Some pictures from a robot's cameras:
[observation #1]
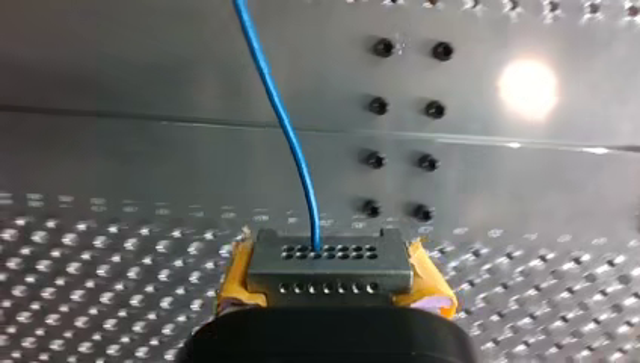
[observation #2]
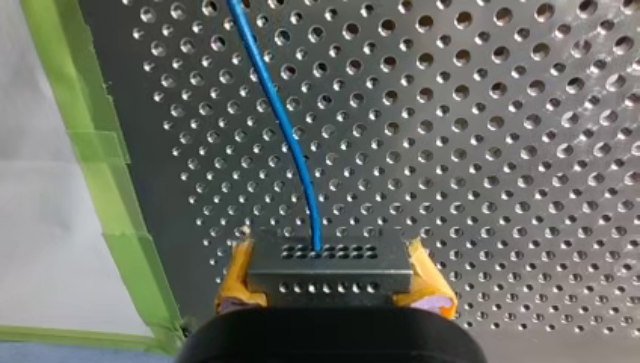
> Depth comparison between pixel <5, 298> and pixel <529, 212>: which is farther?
pixel <5, 298>
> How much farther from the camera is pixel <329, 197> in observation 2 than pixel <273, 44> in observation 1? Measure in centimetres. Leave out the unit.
7.5
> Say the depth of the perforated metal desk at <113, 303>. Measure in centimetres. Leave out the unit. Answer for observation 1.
30.1
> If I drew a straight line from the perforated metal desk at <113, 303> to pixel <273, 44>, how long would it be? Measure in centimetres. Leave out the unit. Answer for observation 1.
19.6
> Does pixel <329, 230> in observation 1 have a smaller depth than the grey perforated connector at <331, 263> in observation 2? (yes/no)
no
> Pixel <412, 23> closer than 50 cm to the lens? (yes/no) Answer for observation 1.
yes
